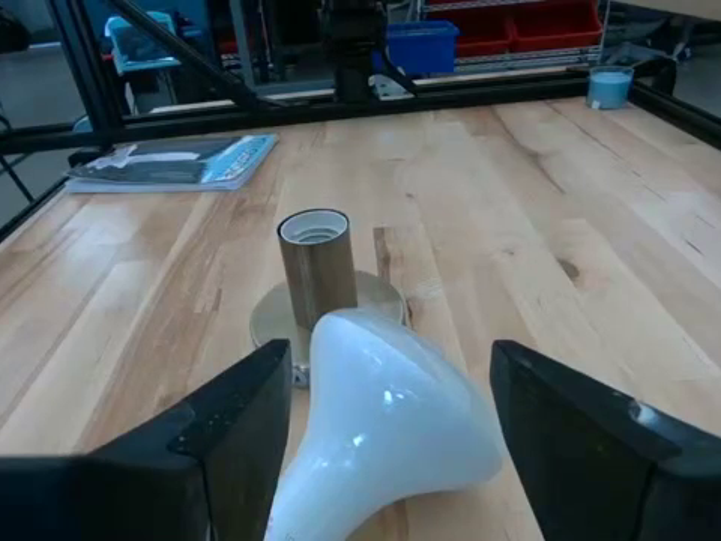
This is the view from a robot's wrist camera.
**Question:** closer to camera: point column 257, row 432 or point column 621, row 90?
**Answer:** point column 257, row 432

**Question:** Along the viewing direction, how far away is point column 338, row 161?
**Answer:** 56.0cm

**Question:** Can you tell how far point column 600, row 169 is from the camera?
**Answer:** 48.6cm

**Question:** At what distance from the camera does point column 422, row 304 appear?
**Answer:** 32.9cm

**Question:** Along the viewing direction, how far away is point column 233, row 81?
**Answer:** 67.2cm

